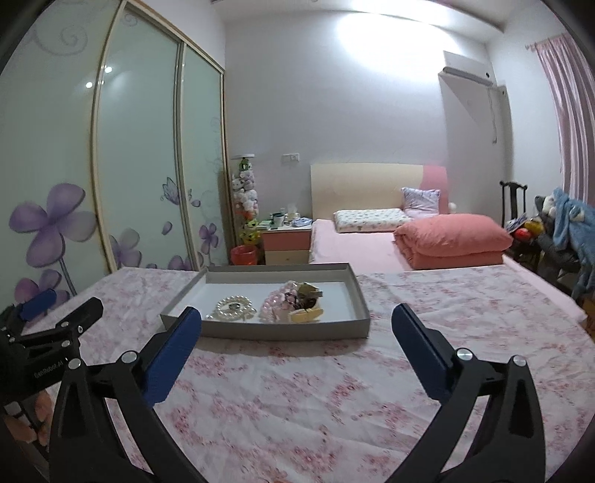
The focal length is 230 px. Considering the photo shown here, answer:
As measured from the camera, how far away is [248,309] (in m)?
0.37

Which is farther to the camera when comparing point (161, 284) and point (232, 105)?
point (232, 105)

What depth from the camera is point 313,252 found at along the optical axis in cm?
151.8

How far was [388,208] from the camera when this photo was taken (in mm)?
2156

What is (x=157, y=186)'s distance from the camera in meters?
1.24

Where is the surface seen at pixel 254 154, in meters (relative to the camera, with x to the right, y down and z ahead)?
(-0.445, -0.893, 2.224)

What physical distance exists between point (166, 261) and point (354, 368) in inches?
56.75

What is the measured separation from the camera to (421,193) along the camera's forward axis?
1.98 metres

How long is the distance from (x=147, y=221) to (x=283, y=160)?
1476 mm

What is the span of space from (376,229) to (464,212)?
133.4 centimetres

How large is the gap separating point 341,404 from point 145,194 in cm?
141.4

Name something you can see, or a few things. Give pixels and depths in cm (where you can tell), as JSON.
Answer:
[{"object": "pink bed", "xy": [372, 245], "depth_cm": 155.1}, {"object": "pink bead bracelet", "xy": [275, 305]}, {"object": "nightstand", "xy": [286, 242], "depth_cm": 207.7}, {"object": "shallow grey tray", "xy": [282, 330], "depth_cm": 29.3}, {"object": "red bin", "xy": [244, 256], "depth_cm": 206.0}]

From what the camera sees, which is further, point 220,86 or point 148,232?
point 220,86

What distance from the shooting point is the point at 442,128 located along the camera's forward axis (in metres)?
1.91

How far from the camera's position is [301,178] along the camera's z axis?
2.25 meters

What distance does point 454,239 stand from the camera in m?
1.02

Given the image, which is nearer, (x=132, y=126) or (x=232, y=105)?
(x=132, y=126)

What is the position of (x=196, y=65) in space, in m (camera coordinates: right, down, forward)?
(-0.891, -1.552, 1.426)
